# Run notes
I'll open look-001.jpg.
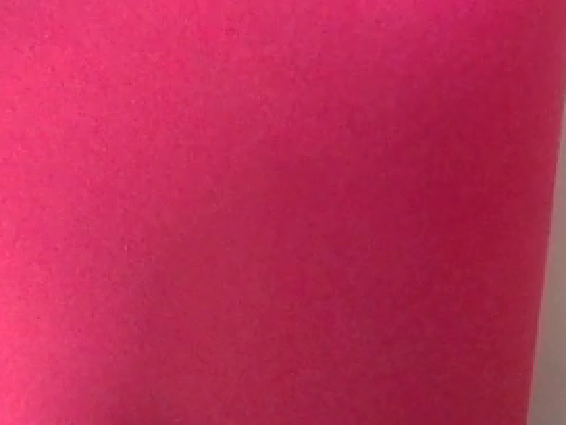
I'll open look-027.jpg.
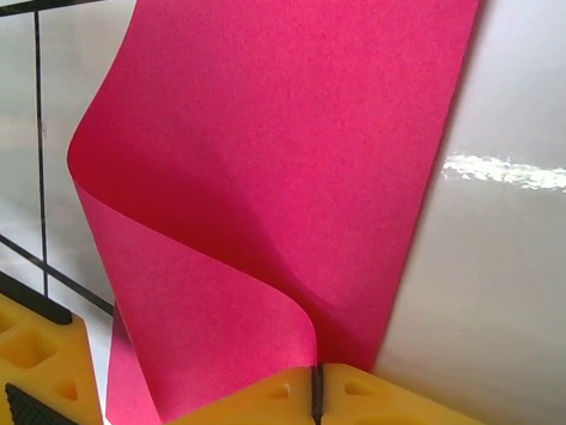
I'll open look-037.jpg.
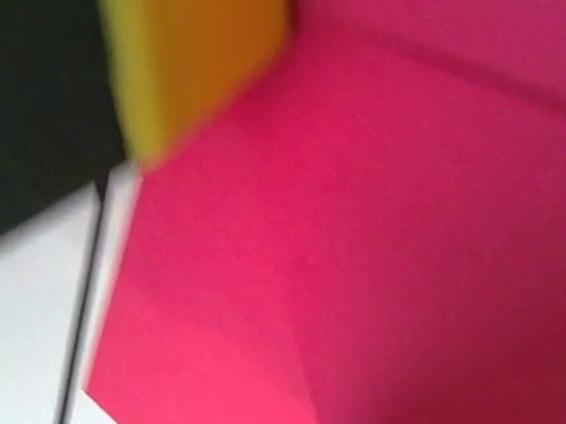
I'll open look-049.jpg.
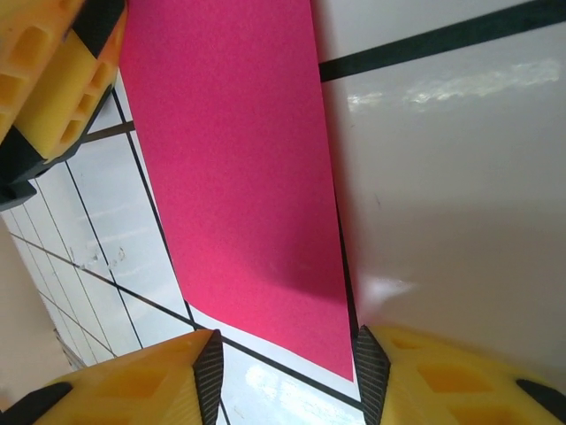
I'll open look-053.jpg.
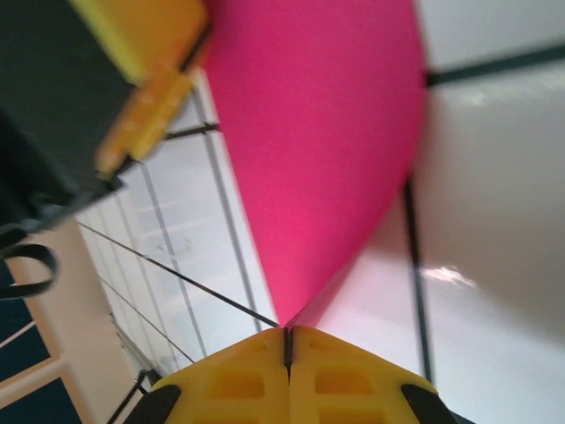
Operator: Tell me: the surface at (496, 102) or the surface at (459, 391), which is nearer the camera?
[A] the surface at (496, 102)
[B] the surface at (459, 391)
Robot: [A] the surface at (496, 102)
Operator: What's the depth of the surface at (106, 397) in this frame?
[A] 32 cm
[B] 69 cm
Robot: [B] 69 cm
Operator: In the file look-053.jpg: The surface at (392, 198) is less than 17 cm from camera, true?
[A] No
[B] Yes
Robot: [B] Yes
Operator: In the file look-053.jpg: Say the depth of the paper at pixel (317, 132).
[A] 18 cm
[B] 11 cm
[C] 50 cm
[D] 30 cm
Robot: [B] 11 cm
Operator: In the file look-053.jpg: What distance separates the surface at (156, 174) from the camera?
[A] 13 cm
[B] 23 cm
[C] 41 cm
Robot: [B] 23 cm
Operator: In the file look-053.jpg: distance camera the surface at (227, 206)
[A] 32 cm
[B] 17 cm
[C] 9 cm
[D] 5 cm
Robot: [B] 17 cm
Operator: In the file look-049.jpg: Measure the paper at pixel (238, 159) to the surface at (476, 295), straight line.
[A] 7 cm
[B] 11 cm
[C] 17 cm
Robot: [A] 7 cm
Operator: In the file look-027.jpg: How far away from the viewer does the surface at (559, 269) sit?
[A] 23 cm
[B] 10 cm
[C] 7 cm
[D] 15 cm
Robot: [C] 7 cm
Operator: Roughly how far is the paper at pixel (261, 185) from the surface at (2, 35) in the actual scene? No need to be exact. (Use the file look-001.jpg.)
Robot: 4 cm.
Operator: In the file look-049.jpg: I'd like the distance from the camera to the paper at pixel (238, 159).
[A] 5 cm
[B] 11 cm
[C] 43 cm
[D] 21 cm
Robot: [B] 11 cm
